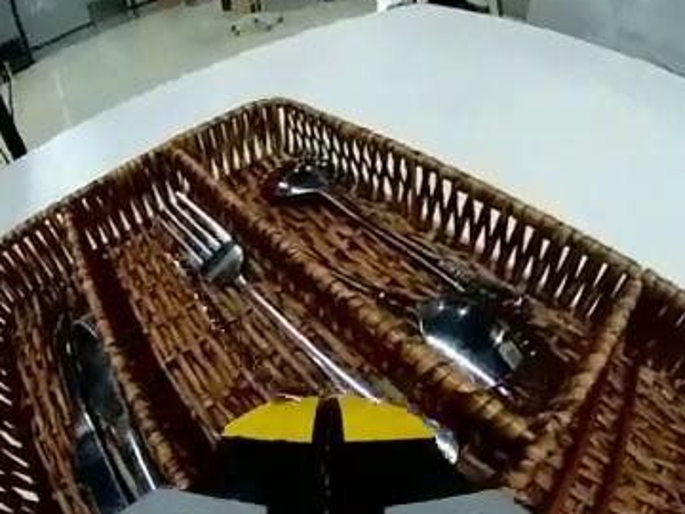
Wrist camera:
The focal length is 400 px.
Please compare the spot at column 117, row 10 and the spot at column 354, row 374 and say which is nearer to the camera.
Answer:
spot at column 354, row 374
how far away is the spot at column 259, row 292 from the camera in this shot
[millimeters]
Answer:
195
Is the spot at column 162, row 126 nearer than 700 mm to the camera or not?
Answer:
yes
Could you estimate how far the spot at column 370, row 187 is from the camera (millimeters)?
Answer:
240
distance camera the spot at column 33, row 21
[millimeters]
Answer:
3605
Along the viewing direction, how far away is the spot at column 410, row 210 (millimeters)?
Answer:
222
